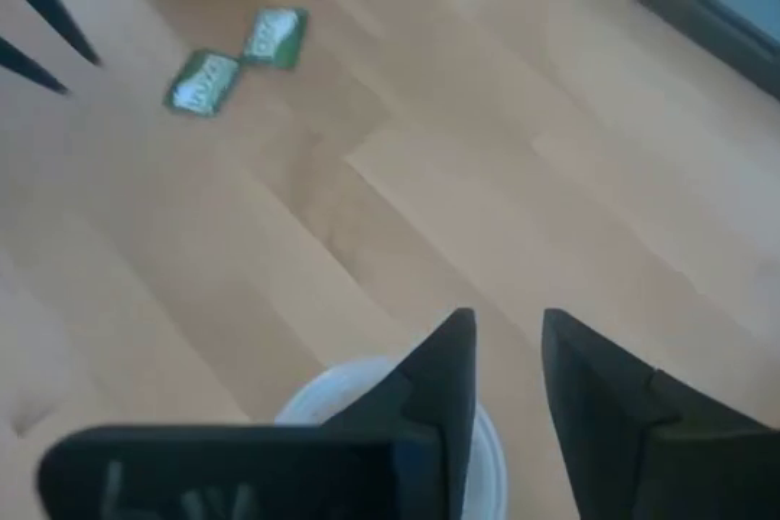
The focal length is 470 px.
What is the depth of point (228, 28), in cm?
33.8
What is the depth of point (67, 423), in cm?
25.0
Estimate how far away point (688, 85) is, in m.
0.321
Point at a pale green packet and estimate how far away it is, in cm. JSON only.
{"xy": [275, 41], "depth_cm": 33.0}
